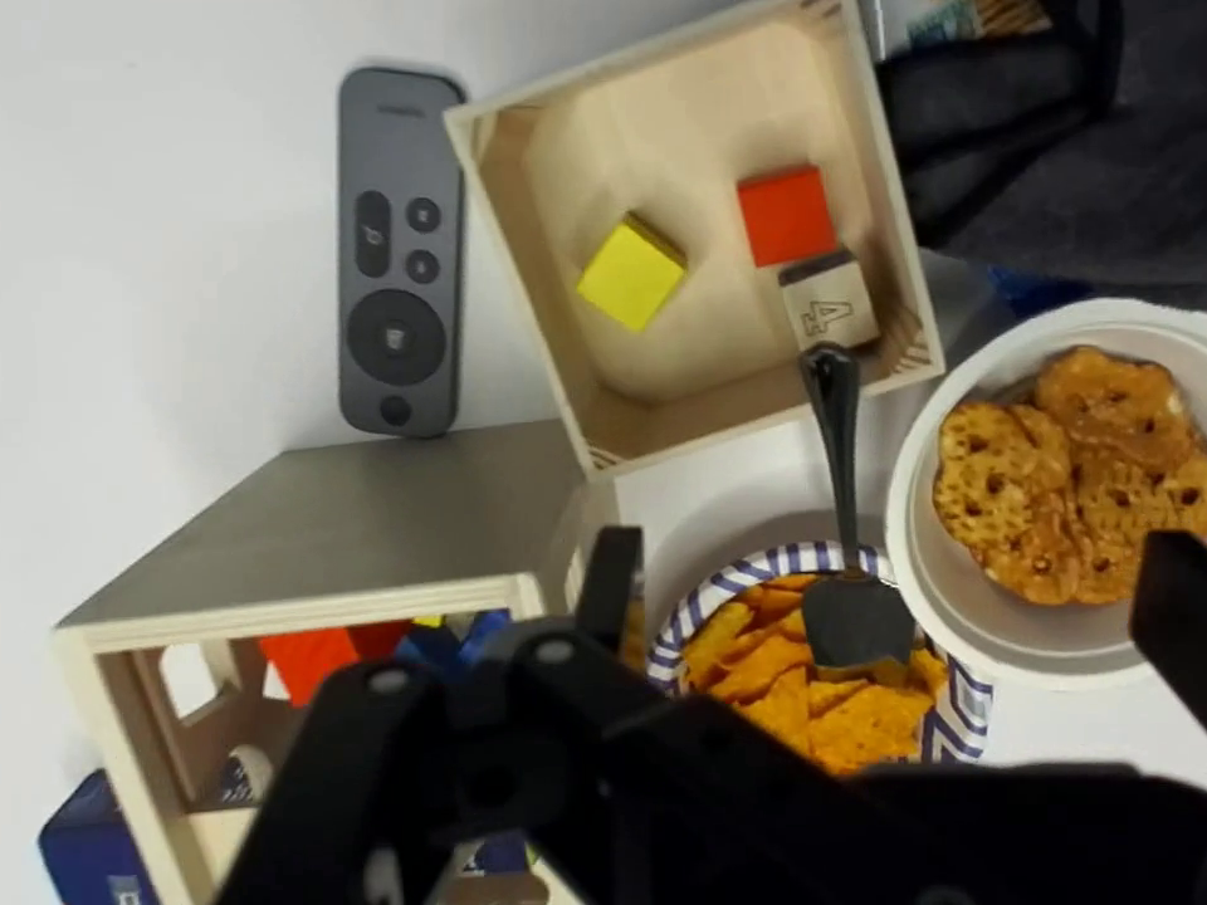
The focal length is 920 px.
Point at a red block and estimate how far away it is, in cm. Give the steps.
Location: (786, 216)
Endpoints: (775, 172), (798, 262)
Size in the image = sqrt((798 - 775)^2 + (262 - 172)^2) = 93 px
Physical size ≈ 3.2 cm
Distance from the camera = focal length * physical size / size in the image = 920 * 3.2 / 93 = 31.7 cm
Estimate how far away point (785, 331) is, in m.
0.370
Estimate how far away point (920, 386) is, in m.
0.379
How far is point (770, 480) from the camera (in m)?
0.395
